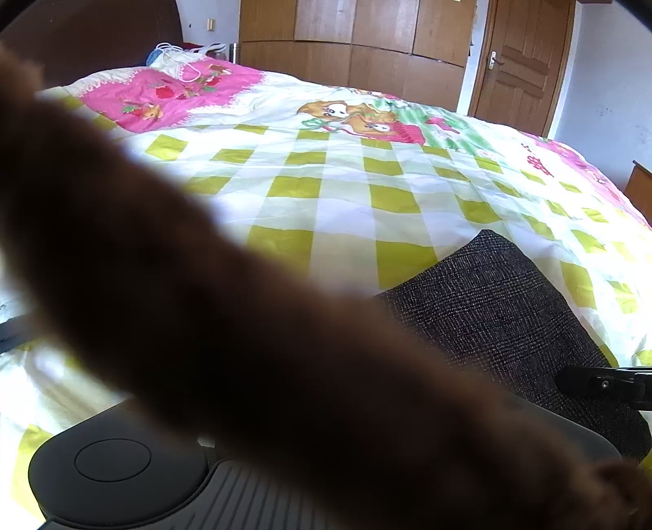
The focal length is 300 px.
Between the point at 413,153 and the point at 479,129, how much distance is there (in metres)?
0.478

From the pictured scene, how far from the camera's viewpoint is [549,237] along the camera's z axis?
0.325 meters

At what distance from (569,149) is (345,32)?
1.642 meters

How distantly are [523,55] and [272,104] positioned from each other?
2.742m

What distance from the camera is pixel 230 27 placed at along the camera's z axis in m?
1.523

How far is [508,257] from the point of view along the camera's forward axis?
21.3 cm

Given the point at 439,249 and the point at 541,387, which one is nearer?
the point at 541,387

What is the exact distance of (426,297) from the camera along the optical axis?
7.47 inches

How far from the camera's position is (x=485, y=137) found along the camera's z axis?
2.208 ft

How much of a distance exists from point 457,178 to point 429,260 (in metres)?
0.227

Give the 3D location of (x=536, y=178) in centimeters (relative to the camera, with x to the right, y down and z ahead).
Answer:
(43.8, -21.3, 49.6)

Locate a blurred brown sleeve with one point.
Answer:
(243, 346)

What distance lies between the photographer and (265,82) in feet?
3.020

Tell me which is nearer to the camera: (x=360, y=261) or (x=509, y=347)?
(x=509, y=347)

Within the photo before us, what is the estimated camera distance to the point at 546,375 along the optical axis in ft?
0.489

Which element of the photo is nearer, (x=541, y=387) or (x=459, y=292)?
(x=541, y=387)

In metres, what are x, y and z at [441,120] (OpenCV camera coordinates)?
(0.333, -0.464, 0.750)

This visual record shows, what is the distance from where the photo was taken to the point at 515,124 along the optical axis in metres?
2.238
